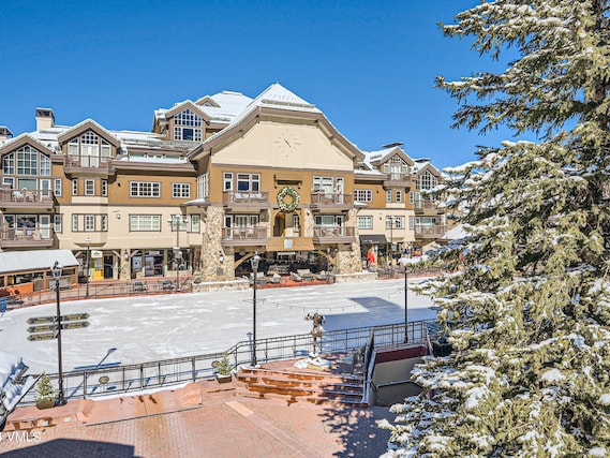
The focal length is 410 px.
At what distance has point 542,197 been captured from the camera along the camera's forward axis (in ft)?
17.2

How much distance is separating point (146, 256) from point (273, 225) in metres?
10.5

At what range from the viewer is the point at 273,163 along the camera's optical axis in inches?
1191

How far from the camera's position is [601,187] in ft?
17.4

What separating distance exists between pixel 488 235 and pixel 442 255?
984 millimetres

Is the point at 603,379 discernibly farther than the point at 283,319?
No

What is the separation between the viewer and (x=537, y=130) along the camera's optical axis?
640 centimetres

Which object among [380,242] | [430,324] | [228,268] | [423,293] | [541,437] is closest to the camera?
[541,437]

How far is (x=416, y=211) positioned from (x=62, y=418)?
36676mm

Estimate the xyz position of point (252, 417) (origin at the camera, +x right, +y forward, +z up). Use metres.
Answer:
(-1.43, 11.15, -5.14)

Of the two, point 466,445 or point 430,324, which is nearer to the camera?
point 466,445

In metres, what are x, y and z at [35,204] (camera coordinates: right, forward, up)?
(-18.20, 27.75, 1.67)

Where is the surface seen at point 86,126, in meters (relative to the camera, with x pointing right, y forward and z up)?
(-15.71, 29.47, 7.40)

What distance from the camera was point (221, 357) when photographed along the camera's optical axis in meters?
14.0

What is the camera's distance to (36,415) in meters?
10.5

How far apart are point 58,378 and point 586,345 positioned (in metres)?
12.5

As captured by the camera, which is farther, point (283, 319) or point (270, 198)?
point (270, 198)

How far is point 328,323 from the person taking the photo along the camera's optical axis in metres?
19.2

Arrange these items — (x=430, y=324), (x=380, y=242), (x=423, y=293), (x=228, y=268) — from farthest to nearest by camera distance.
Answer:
1. (x=380, y=242)
2. (x=228, y=268)
3. (x=430, y=324)
4. (x=423, y=293)

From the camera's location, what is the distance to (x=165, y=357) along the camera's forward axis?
48.3ft

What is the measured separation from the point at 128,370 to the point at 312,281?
18.9 meters

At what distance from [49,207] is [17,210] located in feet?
7.24

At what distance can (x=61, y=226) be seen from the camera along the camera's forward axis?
29.5m
